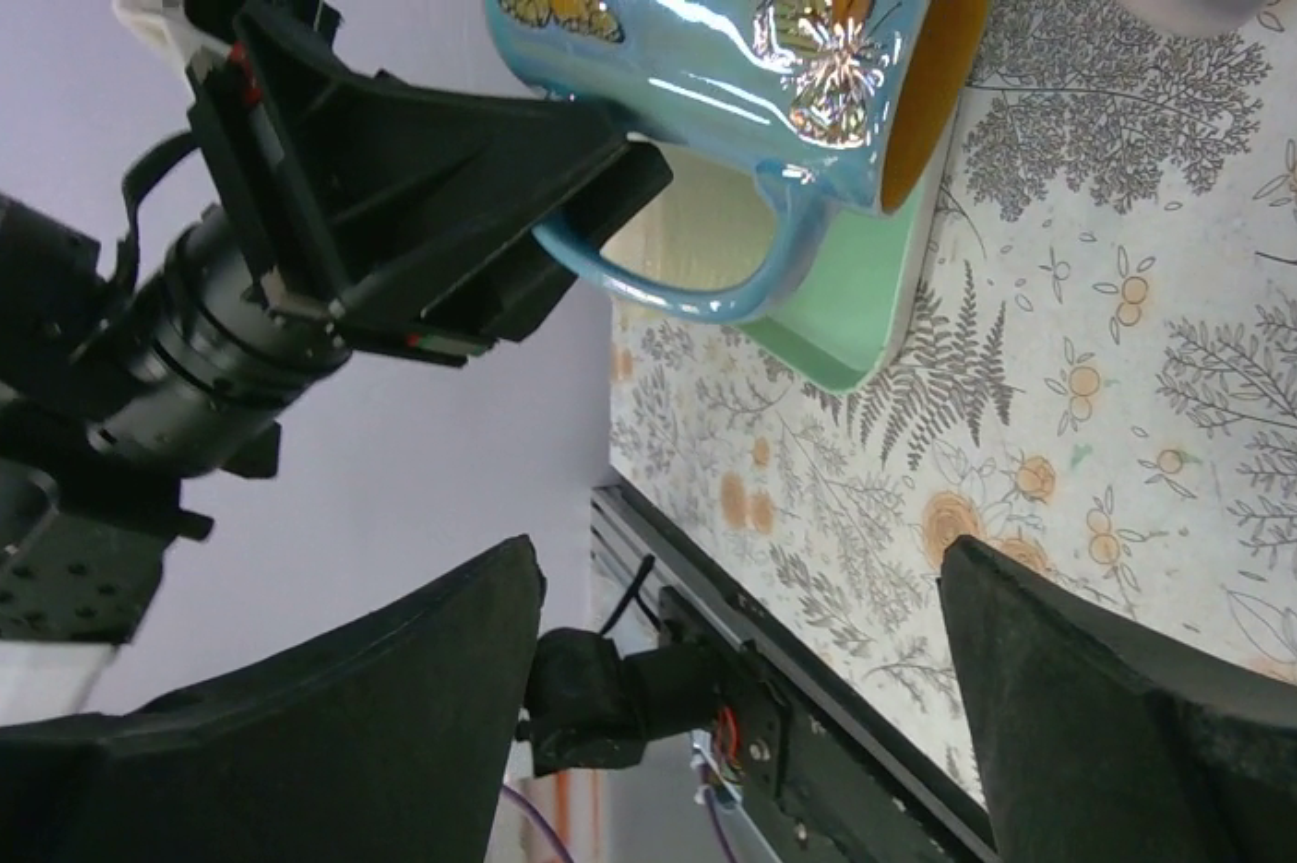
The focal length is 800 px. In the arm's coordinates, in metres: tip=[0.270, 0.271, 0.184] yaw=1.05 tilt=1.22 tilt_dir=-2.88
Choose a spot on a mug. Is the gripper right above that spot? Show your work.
Mug: pixel (748, 74)
Spot straight below the gripper: (1290, 471)
Gap right in the picture ≈ -0.033 m
Gap up in the picture ≈ 0.095 m
Picture right, in the arm's axes = (cos(yaw), sin(yaw)) = (cos(1.05), sin(1.05)) = (0.498, 0.867)
Picture up, in the arm's axes = (-sin(yaw), cos(yaw)) = (-0.867, 0.498)
Move = gap right × picture right + gap up × picture up = -0.033 × (0.498, 0.867) + 0.095 × (-0.867, 0.498) = (-0.099, 0.019) m
New position = tip + move = (0.270, 0.271) + (-0.099, 0.019) = (0.171, 0.290) m
Distance to move = √((-0.099)² + 0.019²) = 0.101 m
Lined up (within 0.02 m)? 0.101 ≥ 0.02, so no
